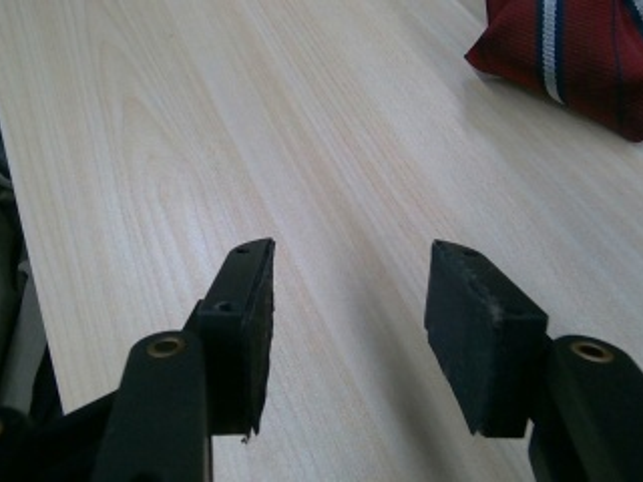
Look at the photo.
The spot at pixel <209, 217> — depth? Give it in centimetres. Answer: 17.8
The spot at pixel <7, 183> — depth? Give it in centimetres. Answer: 28.9
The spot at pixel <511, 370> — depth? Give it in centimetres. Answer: 7.2
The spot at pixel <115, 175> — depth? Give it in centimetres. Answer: 19.5
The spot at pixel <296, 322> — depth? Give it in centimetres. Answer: 15.7
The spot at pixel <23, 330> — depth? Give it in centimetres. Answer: 25.3
